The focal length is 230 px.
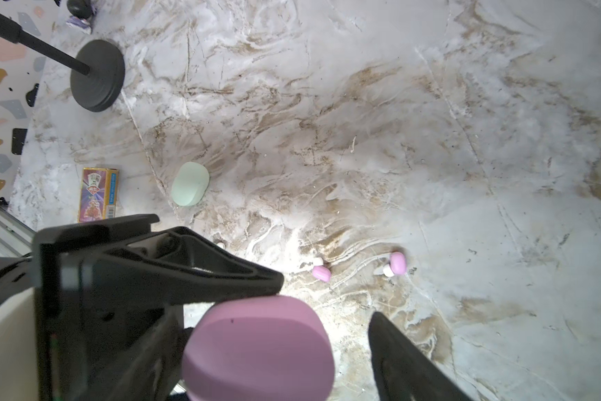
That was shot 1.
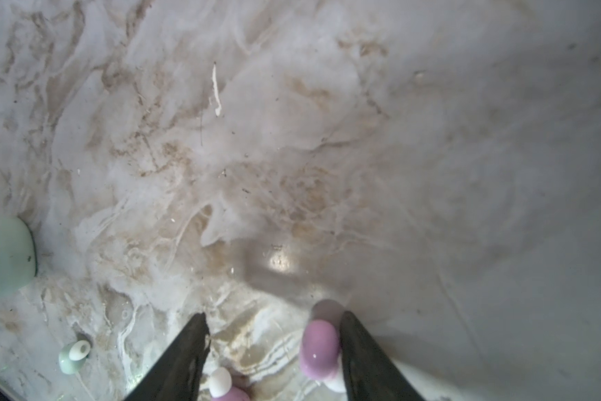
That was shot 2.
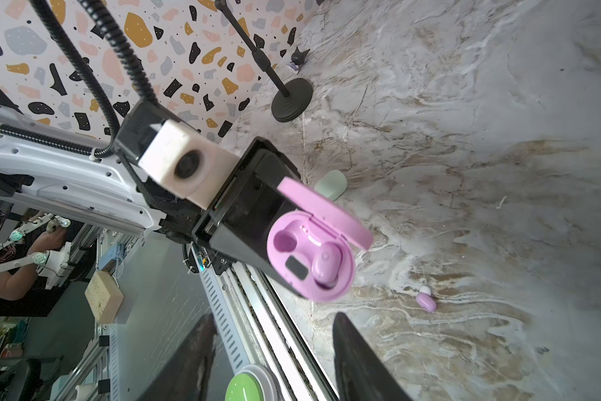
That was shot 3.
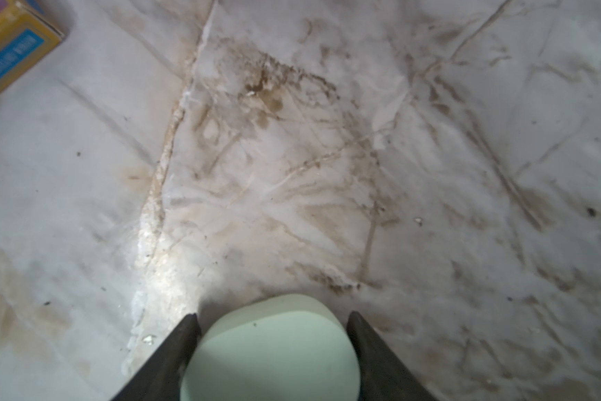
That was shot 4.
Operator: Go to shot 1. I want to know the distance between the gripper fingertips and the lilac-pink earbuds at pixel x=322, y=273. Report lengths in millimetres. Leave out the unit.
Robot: 184
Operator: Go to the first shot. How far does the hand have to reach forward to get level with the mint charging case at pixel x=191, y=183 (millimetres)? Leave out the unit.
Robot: 226
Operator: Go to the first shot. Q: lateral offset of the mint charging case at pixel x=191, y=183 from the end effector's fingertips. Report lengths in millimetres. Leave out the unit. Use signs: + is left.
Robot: 107
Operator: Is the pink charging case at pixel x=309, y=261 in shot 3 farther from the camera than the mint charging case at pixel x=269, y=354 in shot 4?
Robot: yes
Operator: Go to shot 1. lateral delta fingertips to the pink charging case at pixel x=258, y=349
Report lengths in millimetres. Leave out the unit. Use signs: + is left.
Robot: 4
